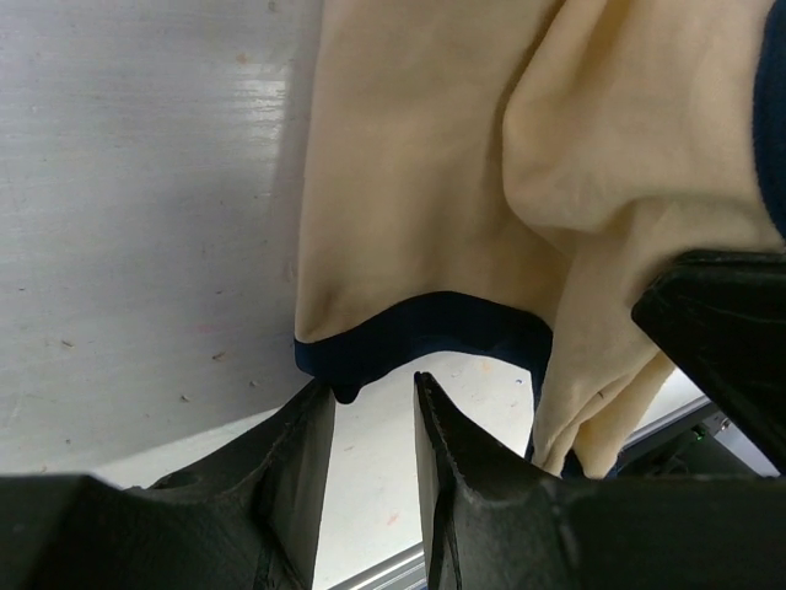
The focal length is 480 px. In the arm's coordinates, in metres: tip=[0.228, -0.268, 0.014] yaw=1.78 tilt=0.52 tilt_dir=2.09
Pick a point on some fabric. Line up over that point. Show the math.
Fabric: pixel (517, 156)
Where the gripper would land: (374, 378)
Gap right in the image ≈ 0.032 m
Gap up in the image ≈ 0.070 m
Image right, in the arm's axes = (cos(yaw), sin(yaw)) = (cos(1.78), sin(1.78)) = (-0.208, 0.978)
Image up, in the arm's axes = (-sin(yaw), cos(yaw)) = (-0.978, -0.208)
Move = gap right × image right + gap up × image up = 0.032 × (-0.208, 0.978) + 0.070 × (-0.978, -0.208) = (-0.075, 0.017) m
Goal = tip + move = (0.228, -0.268) + (-0.075, 0.017) = (0.153, -0.251) m
Distance to move = √((-0.075)² + 0.017²) = 0.077 m
Lined up to begin with (within 0.02 m)? 0.077 ≥ 0.02, so no
